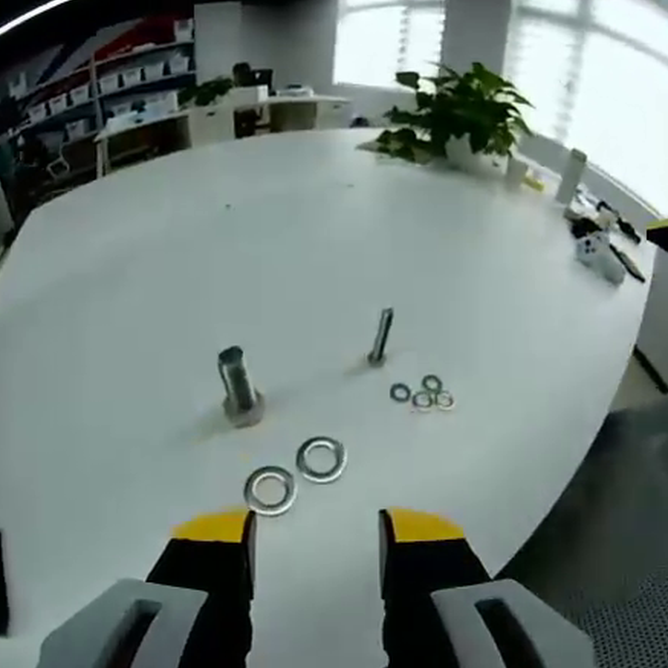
Sweeping your eyes across the image from right to left, which do you reach first, the washer located at x=320, y=442 or the potted plant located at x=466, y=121? the potted plant
Which way, rightward or leftward in the camera's view, must the potted plant be slid to knock into the washer located at x=320, y=442? leftward
Which of the potted plant or the washer located at x=320, y=442 could the wrist camera touch with a shorter straight move? the washer
